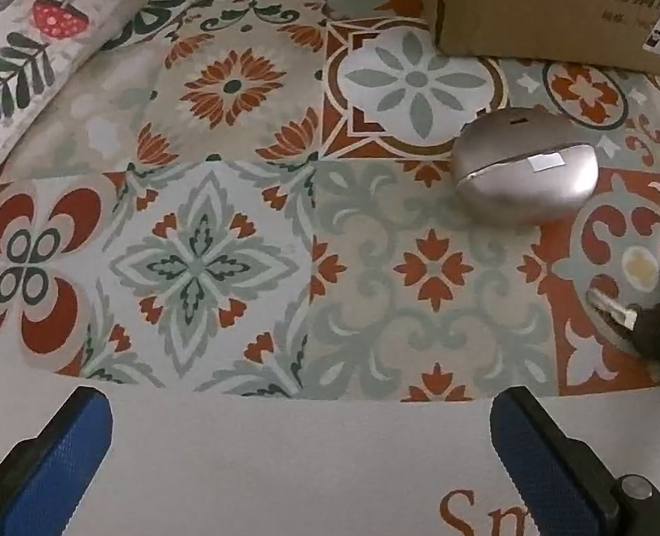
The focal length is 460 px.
Which is more close to camera, the spot at column 320, row 459 or the spot at column 265, row 101? Answer in JSON.
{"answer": "spot at column 320, row 459"}
Between the spot at column 202, row 278 and the spot at column 373, row 331, what's the distance, in m? Answer in JSON.
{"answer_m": 0.071}
Depth of the spot at column 373, row 331 from the viewer, in m? Answer in JSON.
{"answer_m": 0.166}
what depth is the spot at column 655, row 354 at
Measure in m. Answer in JSON.
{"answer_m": 0.146}
